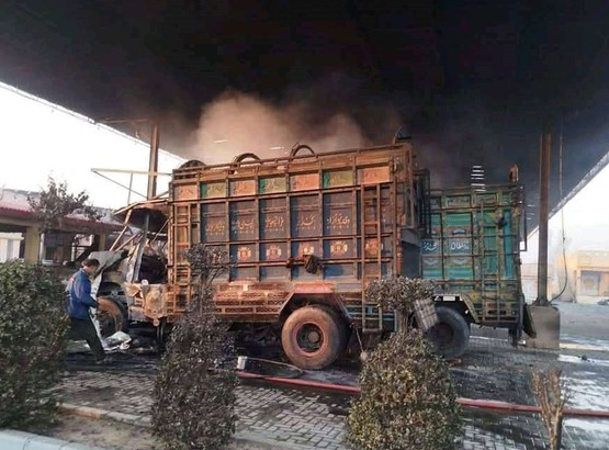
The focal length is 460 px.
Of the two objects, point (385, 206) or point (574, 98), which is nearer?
point (385, 206)

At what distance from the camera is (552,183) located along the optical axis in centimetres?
2620

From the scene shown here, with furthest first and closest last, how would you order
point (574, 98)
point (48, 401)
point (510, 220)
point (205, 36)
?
point (574, 98), point (205, 36), point (510, 220), point (48, 401)

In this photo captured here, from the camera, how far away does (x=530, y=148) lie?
2030 centimetres

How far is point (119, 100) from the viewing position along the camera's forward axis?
15.5 m

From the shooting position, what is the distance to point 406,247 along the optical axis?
23.7 ft

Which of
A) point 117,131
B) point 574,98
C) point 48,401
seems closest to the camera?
point 48,401

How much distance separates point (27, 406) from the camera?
12.0 feet

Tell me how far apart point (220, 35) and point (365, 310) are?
794 cm

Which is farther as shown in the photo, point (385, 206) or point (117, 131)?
point (117, 131)

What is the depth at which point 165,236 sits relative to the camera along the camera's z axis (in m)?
9.32

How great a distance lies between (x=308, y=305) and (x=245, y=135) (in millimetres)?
9399

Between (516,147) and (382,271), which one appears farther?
(516,147)

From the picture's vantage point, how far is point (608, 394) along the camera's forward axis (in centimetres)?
608

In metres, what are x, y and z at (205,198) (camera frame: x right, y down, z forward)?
(-1.67, -0.45, 7.80)

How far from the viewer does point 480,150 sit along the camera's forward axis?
20645 mm

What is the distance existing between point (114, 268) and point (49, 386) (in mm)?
5507

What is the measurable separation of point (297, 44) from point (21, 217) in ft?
38.2

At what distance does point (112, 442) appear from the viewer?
3.56 meters

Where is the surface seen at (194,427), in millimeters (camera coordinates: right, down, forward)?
(-773, 1425, 3212)

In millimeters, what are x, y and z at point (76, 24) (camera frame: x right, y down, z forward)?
(-5300, -4640, 10827)

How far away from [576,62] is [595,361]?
7.36 metres

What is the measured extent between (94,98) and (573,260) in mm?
43404
